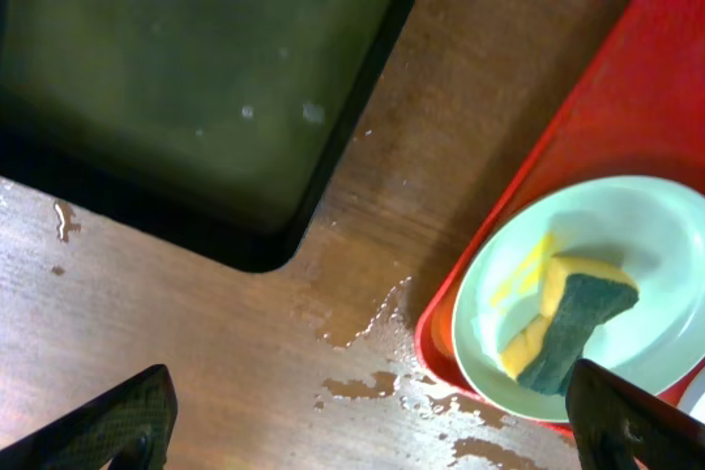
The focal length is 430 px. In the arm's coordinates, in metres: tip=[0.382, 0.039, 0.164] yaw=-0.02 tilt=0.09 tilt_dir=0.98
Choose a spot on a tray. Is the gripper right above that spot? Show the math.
Tray: at (684, 78)
Where the gripper would land: (359, 185)
Error right in the picture ≈ 0.183 m
Error up in the picture ≈ 0.064 m
Picture right, in the arm's axes = (cos(yaw), sin(yaw)) = (cos(-0.02), sin(-0.02)) = (1.000, -0.020)
Picture up, in the arm's axes = (-sin(yaw), cos(yaw)) = (0.020, 1.000)
Move = error right * picture right + error up * picture up = 0.183 * (1.000, -0.020) + 0.064 * (0.020, 1.000) = (0.184, 0.060) m
Goal = tip + move = (0.382, 0.039) + (0.184, 0.060) = (0.566, 0.099) m
Distance to move = sqrt(0.184^2 + 0.060^2) = 0.194 m
Lined up (within 0.02 m)? 0.194 >= 0.02, so no
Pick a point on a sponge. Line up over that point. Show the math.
Sponge: at (589, 291)
Where the gripper would land: (359, 185)
Error right in the picture ≈ 0.140 m
Error up in the picture ≈ -0.058 m
Picture right, in the arm's axes = (cos(yaw), sin(yaw)) = (cos(-0.02), sin(-0.02)) = (1.000, -0.020)
Picture up, in the arm's axes = (-sin(yaw), cos(yaw)) = (0.020, 1.000)
Move = error right * picture right + error up * picture up = 0.140 * (1.000, -0.020) + (-0.058) * (0.020, 1.000) = (0.139, -0.061) m
Goal = tip + move = (0.382, 0.039) + (0.139, -0.061) = (0.521, -0.022) m
Distance to move = sqrt(0.139^2 + (-0.061)^2) = 0.152 m
Already lined up (within 0.02 m)? 0.152 >= 0.02, so no
